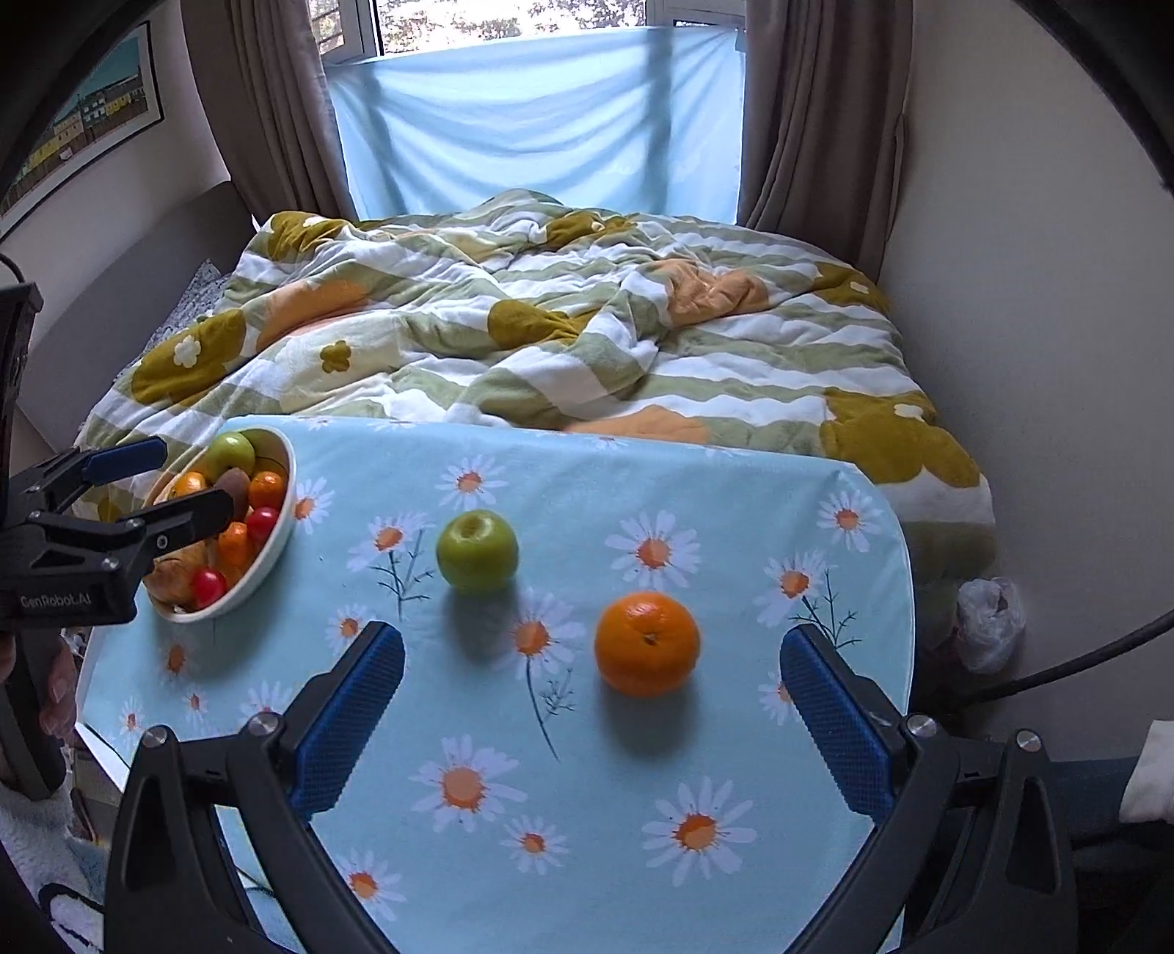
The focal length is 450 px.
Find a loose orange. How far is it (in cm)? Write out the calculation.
Pixel: (645, 644)
Endpoints: (594, 645), (700, 645)
Apparent size = 700 - 594 = 106 px
Actual size: about 5.6 cm
Depth = focal length * actual size / apparent size = 450 * 5.6 / 106 = 23.8 cm
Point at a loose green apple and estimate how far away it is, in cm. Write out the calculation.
Pixel: (478, 549)
Endpoints: (467, 511), (487, 594)
Apparent size = sqrt((487 - 467)^2 + (594 - 511)^2) = 85 px
Actual size: about 5.1 cm
Depth = focal length * actual size / apparent size = 450 * 5.1 / 85 = 27.0 cm
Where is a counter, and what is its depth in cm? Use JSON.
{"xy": [735, 864], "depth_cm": 18.1}
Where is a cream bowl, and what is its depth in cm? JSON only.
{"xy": [282, 520], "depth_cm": 28.1}
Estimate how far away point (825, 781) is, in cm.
20.2
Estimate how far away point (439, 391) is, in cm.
64.7
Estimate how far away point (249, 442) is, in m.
0.33
